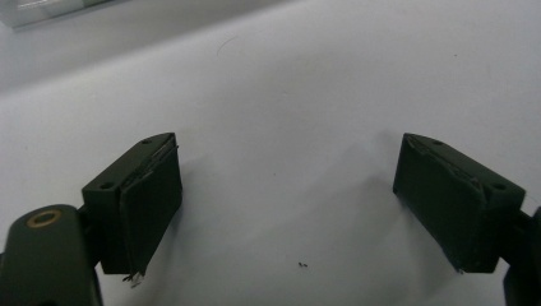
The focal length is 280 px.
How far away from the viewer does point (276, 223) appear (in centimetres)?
10.0

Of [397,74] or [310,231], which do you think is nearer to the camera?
[310,231]

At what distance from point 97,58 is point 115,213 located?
4.14 inches

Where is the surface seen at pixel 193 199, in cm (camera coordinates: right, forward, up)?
(-2.9, 10.3, -1.7)

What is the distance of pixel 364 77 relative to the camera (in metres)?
0.13

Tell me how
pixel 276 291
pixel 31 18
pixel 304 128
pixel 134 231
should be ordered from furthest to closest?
pixel 31 18, pixel 304 128, pixel 276 291, pixel 134 231

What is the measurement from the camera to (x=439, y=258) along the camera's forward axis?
0.313 feet

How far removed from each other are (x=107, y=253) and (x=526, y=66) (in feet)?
0.61

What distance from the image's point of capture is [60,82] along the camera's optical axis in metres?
0.13

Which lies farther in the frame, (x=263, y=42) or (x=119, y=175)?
(x=263, y=42)

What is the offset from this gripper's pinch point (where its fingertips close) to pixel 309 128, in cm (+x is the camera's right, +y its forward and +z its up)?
(0.6, 0.6, 1.3)

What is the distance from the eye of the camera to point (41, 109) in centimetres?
12.0

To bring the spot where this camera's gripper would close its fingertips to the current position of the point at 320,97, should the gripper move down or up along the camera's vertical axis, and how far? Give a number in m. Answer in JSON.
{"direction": "up", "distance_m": 0.027}

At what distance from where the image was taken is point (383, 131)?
0.12 metres

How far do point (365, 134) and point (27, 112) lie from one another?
145 millimetres

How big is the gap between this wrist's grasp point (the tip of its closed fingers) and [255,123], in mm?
23

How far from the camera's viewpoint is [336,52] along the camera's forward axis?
5.33 inches

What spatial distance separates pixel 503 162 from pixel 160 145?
0.13 meters

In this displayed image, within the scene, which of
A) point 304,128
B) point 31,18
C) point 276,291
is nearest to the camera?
point 276,291

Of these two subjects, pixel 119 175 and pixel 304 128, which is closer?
pixel 119 175

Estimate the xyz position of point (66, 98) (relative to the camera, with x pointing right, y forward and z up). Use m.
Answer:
(-0.090, 0.122, 0.024)

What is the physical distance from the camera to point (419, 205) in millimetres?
81

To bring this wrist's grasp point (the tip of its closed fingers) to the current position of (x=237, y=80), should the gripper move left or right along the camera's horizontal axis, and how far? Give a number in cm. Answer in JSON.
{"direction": "left", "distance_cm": 2.5}

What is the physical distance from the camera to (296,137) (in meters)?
0.12

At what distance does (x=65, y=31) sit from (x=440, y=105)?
18.5cm

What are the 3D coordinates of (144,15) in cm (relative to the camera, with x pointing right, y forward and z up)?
(-6.6, 14.5, 7.2)
